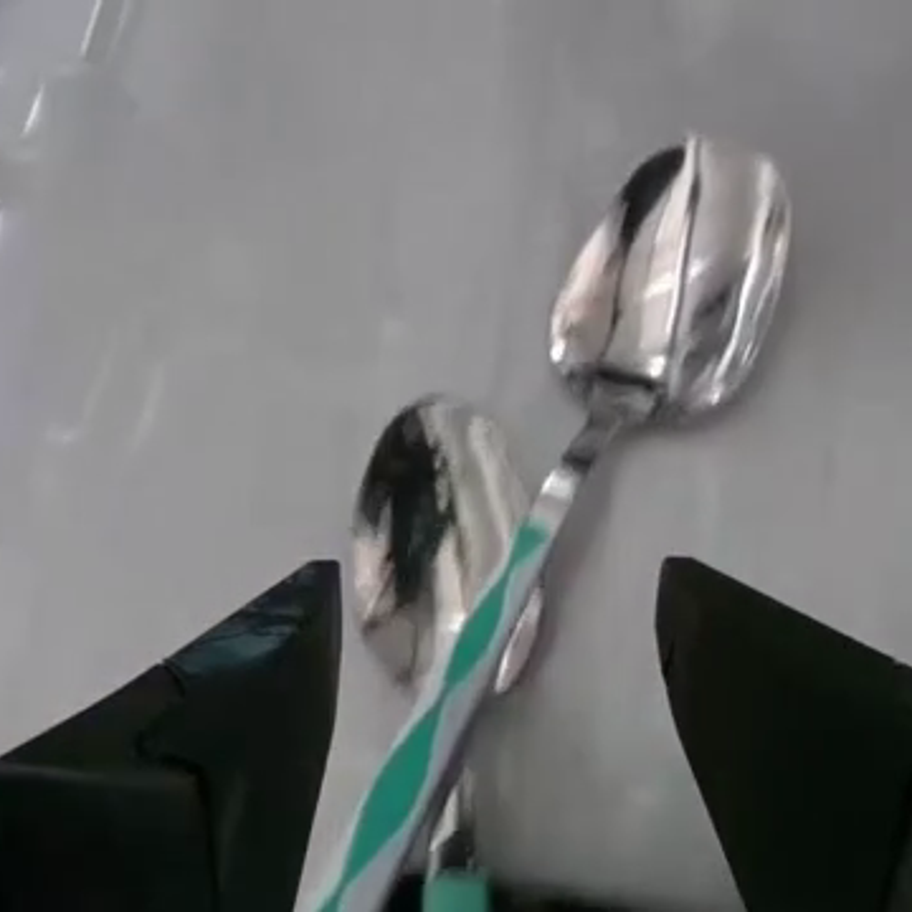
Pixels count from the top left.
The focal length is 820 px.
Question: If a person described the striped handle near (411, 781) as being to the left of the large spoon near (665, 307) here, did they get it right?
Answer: yes

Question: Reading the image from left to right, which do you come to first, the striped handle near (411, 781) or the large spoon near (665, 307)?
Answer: the striped handle

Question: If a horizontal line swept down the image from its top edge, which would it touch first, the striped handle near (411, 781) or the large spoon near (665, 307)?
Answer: the large spoon

